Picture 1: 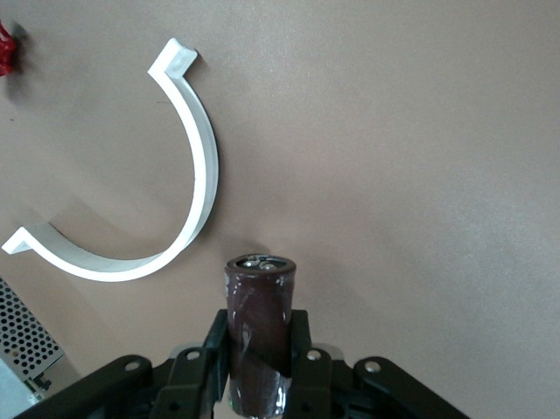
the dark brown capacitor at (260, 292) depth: 133 millimeters
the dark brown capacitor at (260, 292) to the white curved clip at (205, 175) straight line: 101 millimeters
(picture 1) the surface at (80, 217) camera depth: 257 millimeters
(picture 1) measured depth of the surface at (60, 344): 292 millimeters
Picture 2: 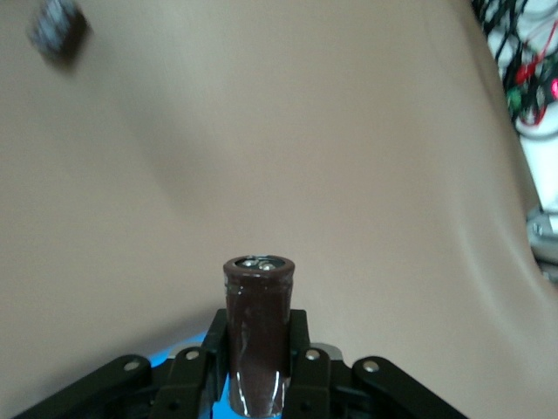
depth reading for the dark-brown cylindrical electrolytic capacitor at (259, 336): 132 millimeters
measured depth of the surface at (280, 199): 350 millimeters
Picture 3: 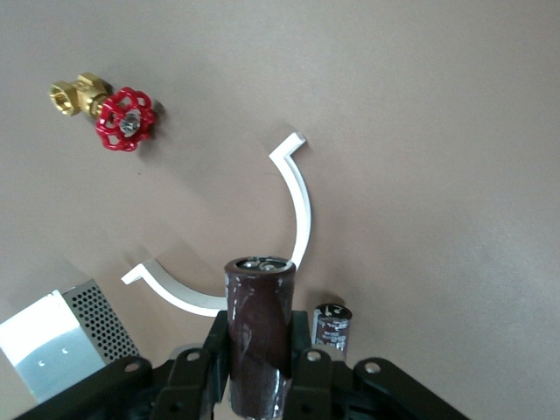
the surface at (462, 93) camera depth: 239 millimeters
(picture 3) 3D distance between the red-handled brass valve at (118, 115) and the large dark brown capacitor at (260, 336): 199 millimeters
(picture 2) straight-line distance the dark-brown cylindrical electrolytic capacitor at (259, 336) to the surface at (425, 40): 366 millimeters
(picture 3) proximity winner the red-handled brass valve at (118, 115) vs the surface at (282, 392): the surface at (282, 392)
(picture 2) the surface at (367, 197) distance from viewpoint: 363 millimeters
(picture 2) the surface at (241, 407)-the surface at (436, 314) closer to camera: the surface at (241, 407)
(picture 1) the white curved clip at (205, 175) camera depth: 209 millimeters
